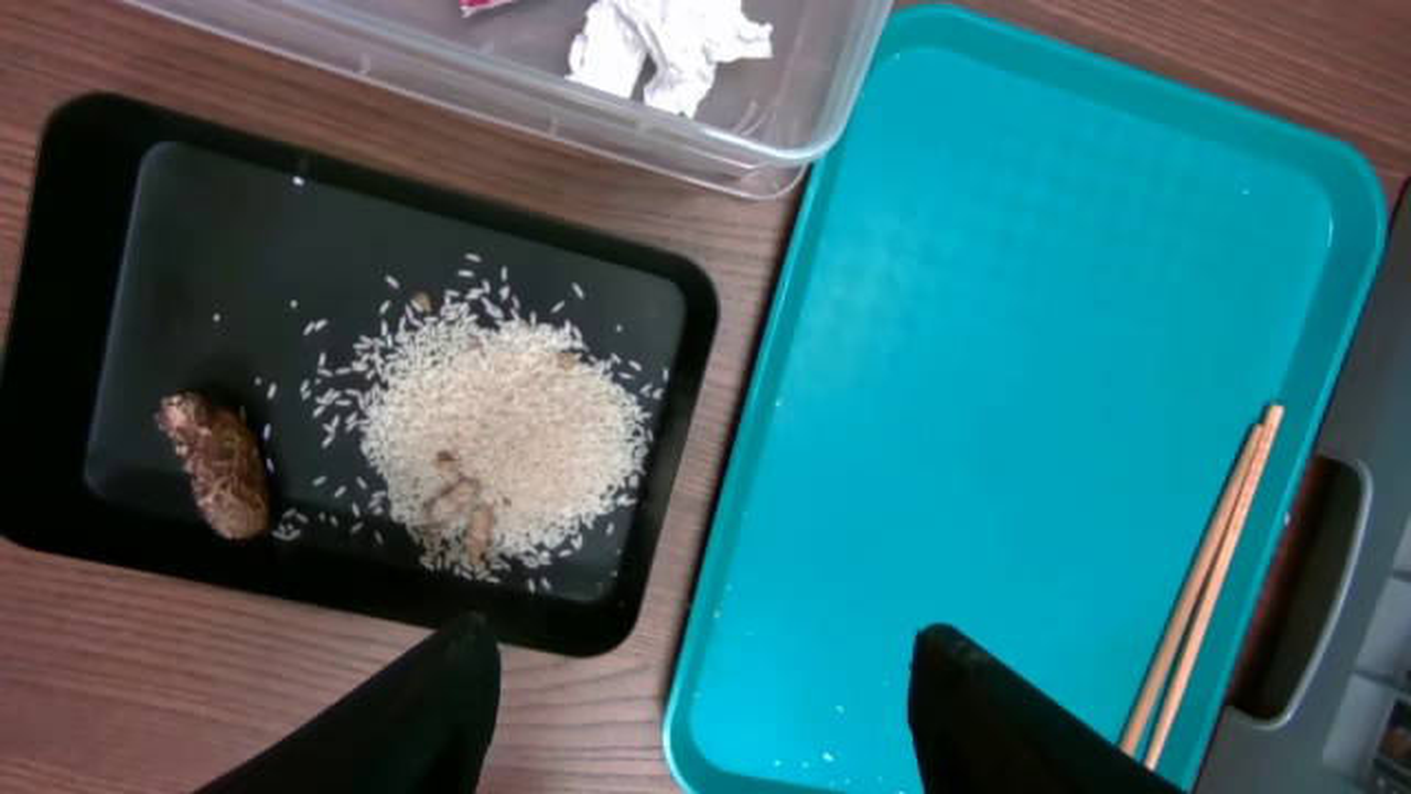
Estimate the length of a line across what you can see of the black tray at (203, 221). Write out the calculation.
Physical span ≈ 19.7 cm
Opposite edges: (288, 595), (392, 178)
Span in pixels = √((392 - 288)² + (595 - 178)²) = 430 px
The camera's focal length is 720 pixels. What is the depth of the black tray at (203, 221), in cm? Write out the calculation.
Depth = focal length × physical span / span in pixels = 720 × 19.7 / 430 = 33.0 cm
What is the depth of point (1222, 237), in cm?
37.6
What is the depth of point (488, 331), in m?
0.33
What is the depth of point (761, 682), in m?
0.38
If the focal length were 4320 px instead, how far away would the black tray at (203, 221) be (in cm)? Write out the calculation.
Depth = focal length × physical span / span in pixels = 4320 × 19.7 / 430 = 197.9 cm
